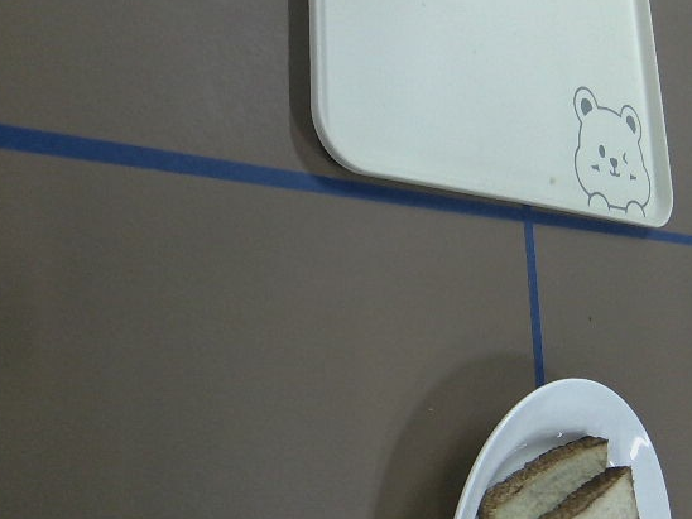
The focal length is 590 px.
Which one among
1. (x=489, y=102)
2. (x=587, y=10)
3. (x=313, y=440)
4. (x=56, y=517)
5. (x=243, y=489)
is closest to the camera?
(x=56, y=517)

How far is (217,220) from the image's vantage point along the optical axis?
0.908 ft

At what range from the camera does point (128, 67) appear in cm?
26.1

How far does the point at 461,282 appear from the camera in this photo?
37.3 centimetres

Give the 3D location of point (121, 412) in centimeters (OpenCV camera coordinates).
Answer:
(-9.3, 6.3, 23.9)

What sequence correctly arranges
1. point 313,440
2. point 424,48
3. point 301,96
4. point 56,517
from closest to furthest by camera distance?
point 56,517 → point 313,440 → point 301,96 → point 424,48

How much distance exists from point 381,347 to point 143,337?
0.438 ft

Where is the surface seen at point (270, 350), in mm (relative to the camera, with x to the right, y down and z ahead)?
(-37, 44, 285)

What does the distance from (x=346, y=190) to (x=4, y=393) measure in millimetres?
192

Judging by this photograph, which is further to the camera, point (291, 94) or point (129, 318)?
point (291, 94)

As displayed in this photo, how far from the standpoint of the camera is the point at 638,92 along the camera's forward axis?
544mm

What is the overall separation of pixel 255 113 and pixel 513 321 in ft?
0.721

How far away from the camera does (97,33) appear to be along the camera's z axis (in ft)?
0.837

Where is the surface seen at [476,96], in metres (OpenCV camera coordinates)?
(0.088, -0.110, 0.402)

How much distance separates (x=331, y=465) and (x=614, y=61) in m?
0.433

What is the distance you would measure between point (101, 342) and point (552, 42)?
0.405 m

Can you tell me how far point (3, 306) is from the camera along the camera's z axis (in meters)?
0.218

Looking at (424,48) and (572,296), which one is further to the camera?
(572,296)

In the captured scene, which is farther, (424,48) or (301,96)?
(424,48)

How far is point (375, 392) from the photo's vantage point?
0.320 m

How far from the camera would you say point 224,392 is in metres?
0.267

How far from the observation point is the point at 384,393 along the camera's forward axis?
1.060 ft

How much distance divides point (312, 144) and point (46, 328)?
6.34 inches
